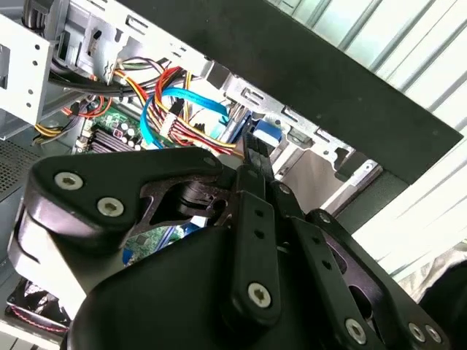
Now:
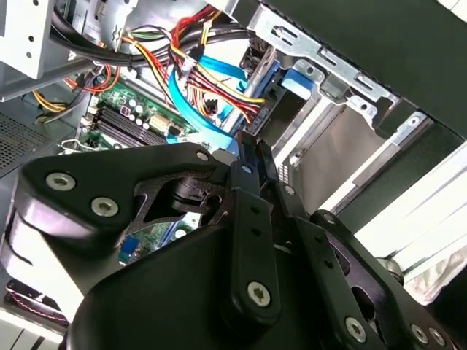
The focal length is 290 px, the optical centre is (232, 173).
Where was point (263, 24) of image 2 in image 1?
[234, 88]
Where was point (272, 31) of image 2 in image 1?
[242, 94]
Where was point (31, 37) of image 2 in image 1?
[30, 90]
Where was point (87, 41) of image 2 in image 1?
[81, 77]
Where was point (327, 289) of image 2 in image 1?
on the gripper
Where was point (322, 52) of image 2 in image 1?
[286, 111]
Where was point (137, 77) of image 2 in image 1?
[129, 102]
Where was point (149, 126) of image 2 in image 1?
[141, 148]
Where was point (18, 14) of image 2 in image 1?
[19, 72]
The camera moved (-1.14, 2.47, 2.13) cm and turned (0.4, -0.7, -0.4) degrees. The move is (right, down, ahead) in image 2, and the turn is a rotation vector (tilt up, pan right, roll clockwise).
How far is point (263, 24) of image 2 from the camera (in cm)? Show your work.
In image 1: (234, 88)
Lens distortion: small
Corrected for the turn = (234, 88) rotated by (-0.4, 0.7, 0.4) degrees = (238, 90)
Shift in y = 90 − 24 = 66 px
Pixels from centre = 90 − 173 = -83 px
Depth = (focal length × move down − pixels from centre × move ahead) ÷ shift = (290 × 2.47 − (-83) × 2.13) ÷ 66 = (716.3 − (-176.79)) ÷ 66 = 893.09 ÷ 66 = 13.5 cm
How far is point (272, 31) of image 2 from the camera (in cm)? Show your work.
In image 1: (242, 94)
Lens distortion: small
Corrected for the turn = (242, 94) rotated by (-0.4, 0.7, 0.4) degrees = (246, 96)
Shift in y = 96 − 31 = 65 px
Pixels from centre = 96 − 173 = -77 px
Depth = (focal length × move down − pixels from centre × move ahead) ÷ shift = (290 × 2.47 − (-77) × 2.13) ÷ 65 = (716.3 − (-164.01)) ÷ 65 = 880.31 ÷ 65 = 13.5 cm
